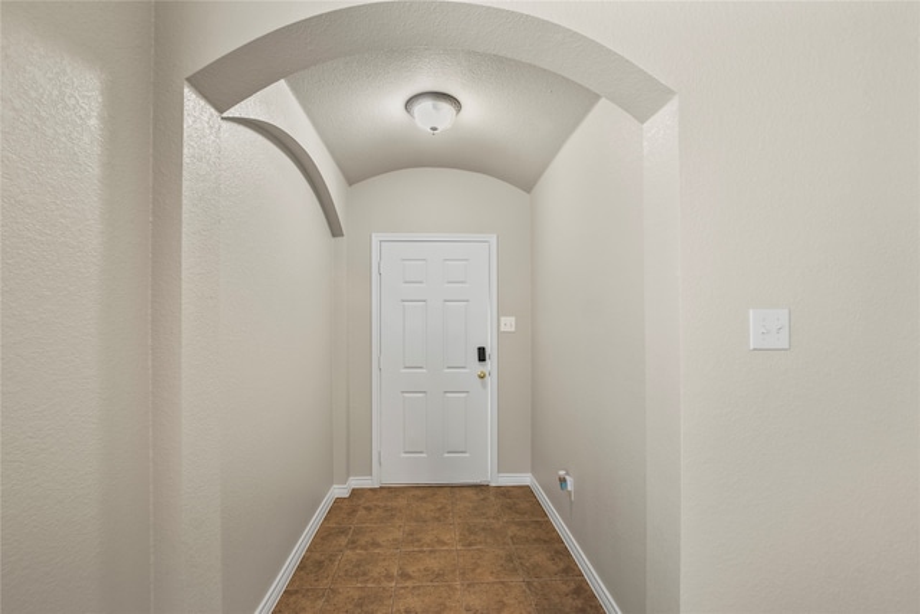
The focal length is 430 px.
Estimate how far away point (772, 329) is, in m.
1.216
